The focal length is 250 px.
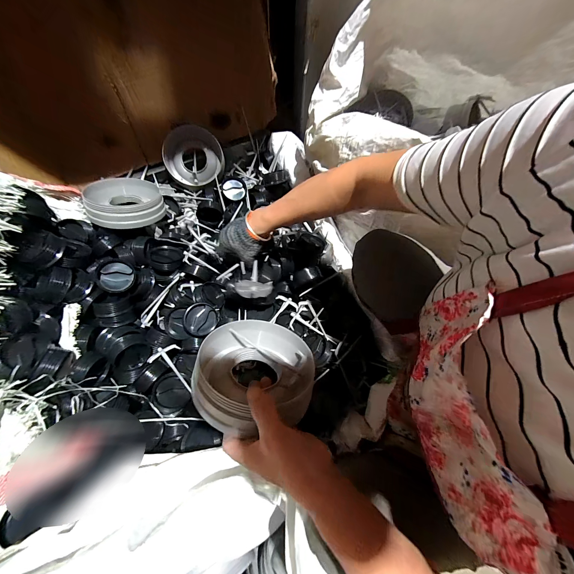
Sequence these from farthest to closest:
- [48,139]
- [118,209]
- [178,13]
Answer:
[178,13]
[48,139]
[118,209]

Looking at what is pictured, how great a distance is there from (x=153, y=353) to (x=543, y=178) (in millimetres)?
604

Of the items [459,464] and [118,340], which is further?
[118,340]

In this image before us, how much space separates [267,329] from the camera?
405 mm

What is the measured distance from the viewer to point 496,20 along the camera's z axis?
0.422m

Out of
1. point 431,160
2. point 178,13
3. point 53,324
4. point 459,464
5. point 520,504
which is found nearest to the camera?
point 520,504

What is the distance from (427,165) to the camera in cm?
25.9

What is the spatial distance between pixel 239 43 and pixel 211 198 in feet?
2.569

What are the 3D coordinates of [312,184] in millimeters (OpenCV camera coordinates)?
(39, -159, 392)

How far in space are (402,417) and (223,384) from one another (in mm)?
320

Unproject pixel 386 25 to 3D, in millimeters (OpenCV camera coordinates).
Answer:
(220, -578, 557)

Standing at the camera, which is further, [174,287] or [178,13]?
[178,13]

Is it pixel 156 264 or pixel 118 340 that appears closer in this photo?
pixel 118 340

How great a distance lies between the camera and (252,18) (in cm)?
89.9

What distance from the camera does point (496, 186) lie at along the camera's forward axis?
0.664ft

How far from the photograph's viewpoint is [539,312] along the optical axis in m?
0.178

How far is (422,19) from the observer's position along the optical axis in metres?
0.507

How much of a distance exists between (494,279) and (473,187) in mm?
82

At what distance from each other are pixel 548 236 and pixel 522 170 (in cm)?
5.1

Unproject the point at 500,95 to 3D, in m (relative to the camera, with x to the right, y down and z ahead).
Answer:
(0.483, -0.434, 0.572)

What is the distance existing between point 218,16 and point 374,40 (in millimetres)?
653

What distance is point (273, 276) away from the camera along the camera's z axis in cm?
57.2

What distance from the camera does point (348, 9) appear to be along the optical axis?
65.6cm
